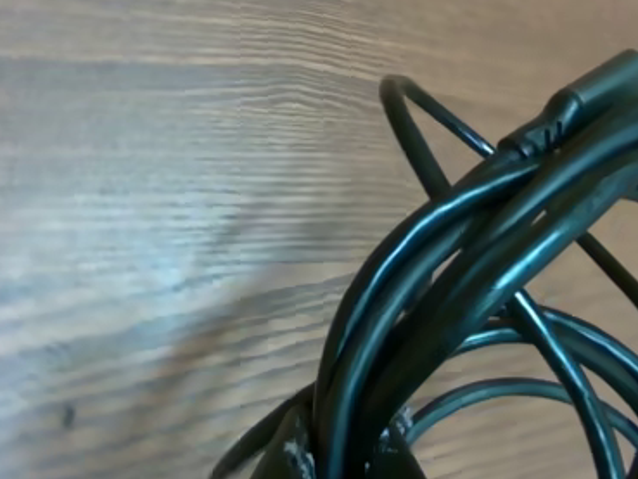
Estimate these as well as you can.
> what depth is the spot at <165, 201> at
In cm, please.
That's 24.6cm.
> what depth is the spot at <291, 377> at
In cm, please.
That's 24.9cm.
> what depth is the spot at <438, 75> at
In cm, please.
That's 31.0cm.
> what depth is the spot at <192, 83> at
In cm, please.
That's 26.2cm.
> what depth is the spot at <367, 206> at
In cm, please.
That's 27.9cm.
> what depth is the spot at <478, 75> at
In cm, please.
That's 32.0cm.
